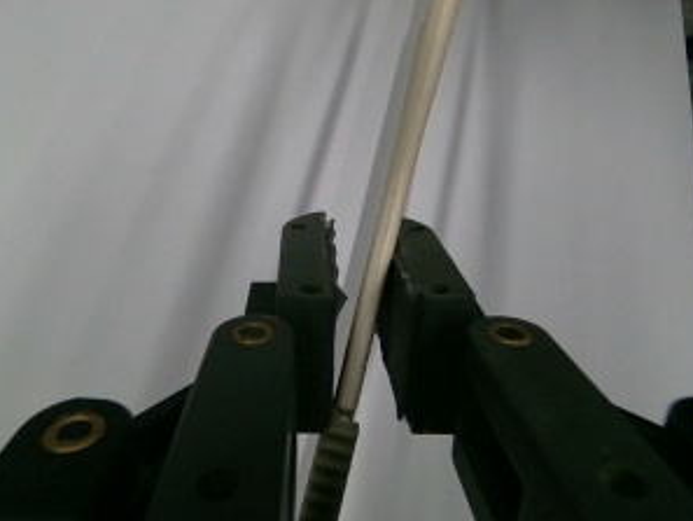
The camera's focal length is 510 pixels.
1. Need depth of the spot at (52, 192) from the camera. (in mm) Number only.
171
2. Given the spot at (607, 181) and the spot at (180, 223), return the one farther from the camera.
spot at (607, 181)
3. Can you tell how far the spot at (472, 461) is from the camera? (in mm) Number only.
78
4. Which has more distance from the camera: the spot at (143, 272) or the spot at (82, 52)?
spot at (82, 52)
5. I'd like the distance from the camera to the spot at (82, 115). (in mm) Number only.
185
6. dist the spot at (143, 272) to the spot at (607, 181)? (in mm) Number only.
192
